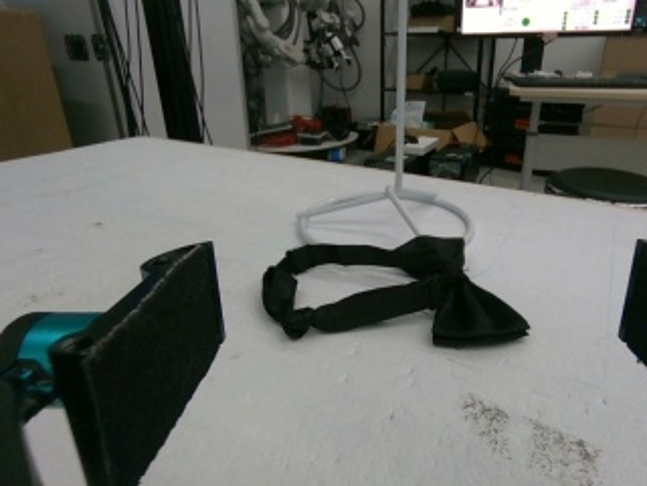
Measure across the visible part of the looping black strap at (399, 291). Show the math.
True size ≈ 12.0 cm
Endpoints: (263, 291), (488, 291)
Size in pixels = 488 - 263 = 225 px
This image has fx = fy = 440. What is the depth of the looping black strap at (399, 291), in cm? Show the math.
Depth = focal length × true size / size in pixels = 440 × 12.0 / 225 = 23.5 cm
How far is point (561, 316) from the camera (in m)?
0.232
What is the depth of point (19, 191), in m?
0.431
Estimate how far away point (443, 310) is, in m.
0.222
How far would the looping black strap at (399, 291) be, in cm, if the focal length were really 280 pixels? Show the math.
Depth = focal length × true size / size in pixels = 280 × 12.0 / 225 = 14.9 cm
